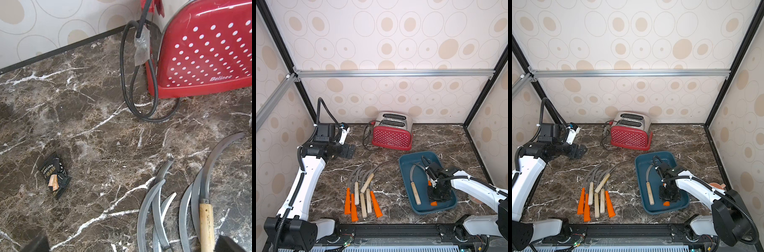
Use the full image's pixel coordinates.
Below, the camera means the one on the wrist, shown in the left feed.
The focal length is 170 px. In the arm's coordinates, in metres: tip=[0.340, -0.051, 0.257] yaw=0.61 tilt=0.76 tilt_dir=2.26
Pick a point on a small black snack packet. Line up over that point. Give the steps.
Small black snack packet: at (55, 175)
Where the gripper would land: (141, 214)
Offset right in the picture ≈ -0.173 m
Offset up in the picture ≈ 0.071 m
Picture right, in the arm's axes = (cos(yaw), sin(yaw)) = (cos(0.61), sin(0.61)) = (0.820, 0.573)
Picture up, in the arm's axes = (-sin(yaw), cos(yaw)) = (-0.573, 0.820)
Move = offset right × picture right + offset up × picture up = -0.173 × (0.820, 0.573) + 0.071 × (-0.573, 0.820) = (-0.183, -0.041) m
Goal = tip + move = (0.340, -0.051) + (-0.183, -0.041) = (0.157, -0.092) m
Distance to move = √((-0.183)² + (-0.041)²) = 0.188 m
Lined up before moving (within 0.02 m)? 0.188 ≥ 0.02, so no
